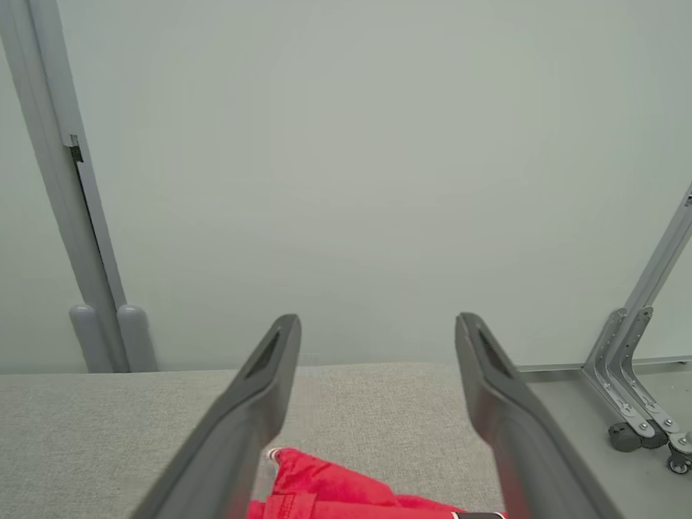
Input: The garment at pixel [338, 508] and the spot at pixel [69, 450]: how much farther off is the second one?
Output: Roughly 59 millimeters.
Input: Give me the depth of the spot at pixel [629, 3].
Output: Roughly 512 millimeters.
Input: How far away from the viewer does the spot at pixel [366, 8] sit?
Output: Roughly 479 millimeters.
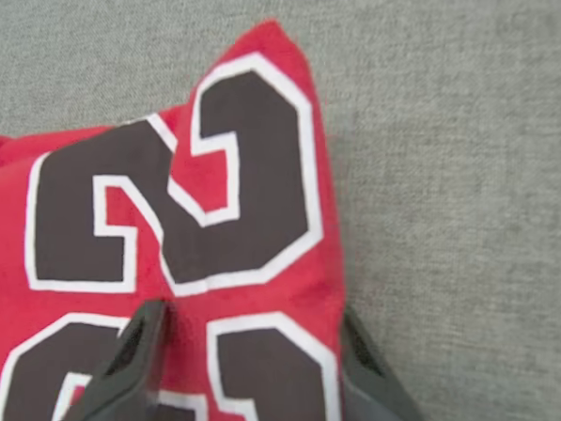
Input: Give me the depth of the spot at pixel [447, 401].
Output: Roughly 92 millimeters.
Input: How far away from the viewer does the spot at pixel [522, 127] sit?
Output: Roughly 106 millimeters.
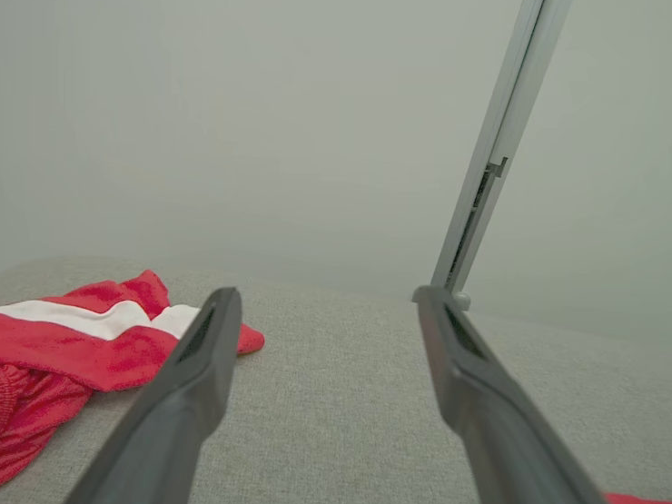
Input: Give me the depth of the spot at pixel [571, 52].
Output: Roughly 688 millimeters.
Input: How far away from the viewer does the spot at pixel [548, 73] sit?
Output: Roughly 700 millimeters.
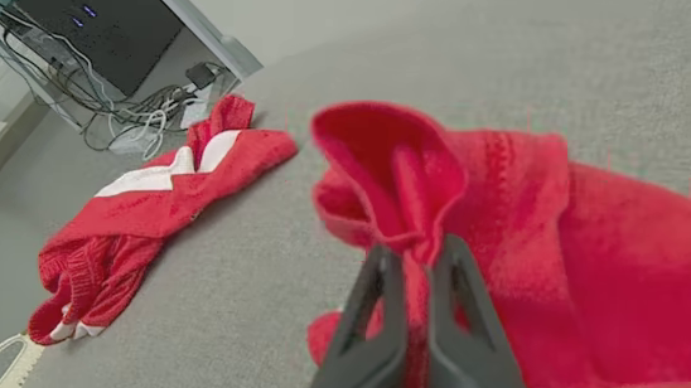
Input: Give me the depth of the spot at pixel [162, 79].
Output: Roughly 2079 millimeters.
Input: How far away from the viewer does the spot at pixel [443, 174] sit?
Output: Roughly 104 millimeters.
